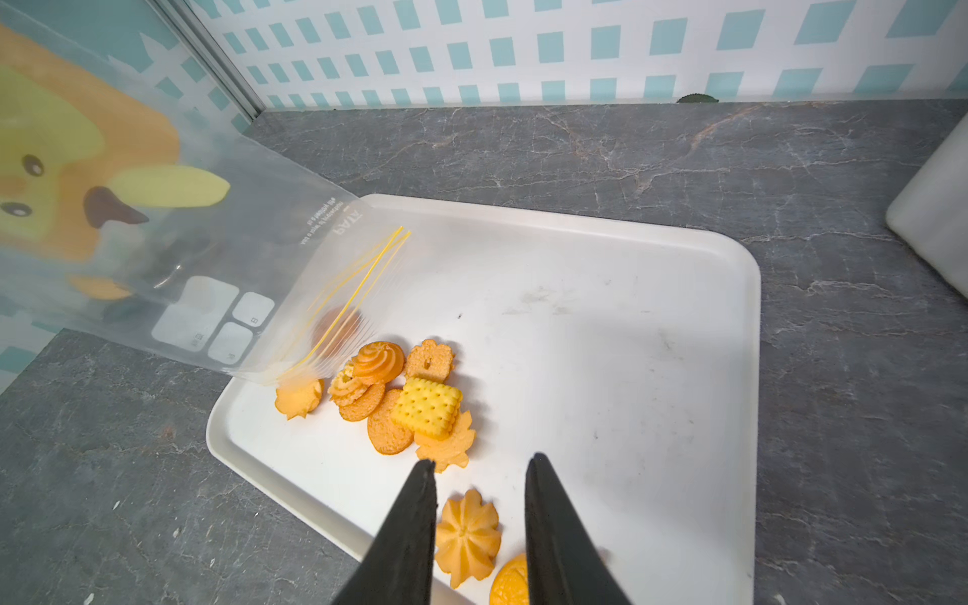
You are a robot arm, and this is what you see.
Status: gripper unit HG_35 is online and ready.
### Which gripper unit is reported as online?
HG_35

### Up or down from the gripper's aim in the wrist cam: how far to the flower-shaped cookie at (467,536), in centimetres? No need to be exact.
down: 12

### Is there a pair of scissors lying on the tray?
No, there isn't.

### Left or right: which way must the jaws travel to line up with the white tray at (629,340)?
right

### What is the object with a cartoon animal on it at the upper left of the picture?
It is a translucent plastic zip bag.

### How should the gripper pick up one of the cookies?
Grip it gently by its sides so that it doesn't crack or crumble.

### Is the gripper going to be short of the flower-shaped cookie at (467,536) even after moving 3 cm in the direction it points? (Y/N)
Y

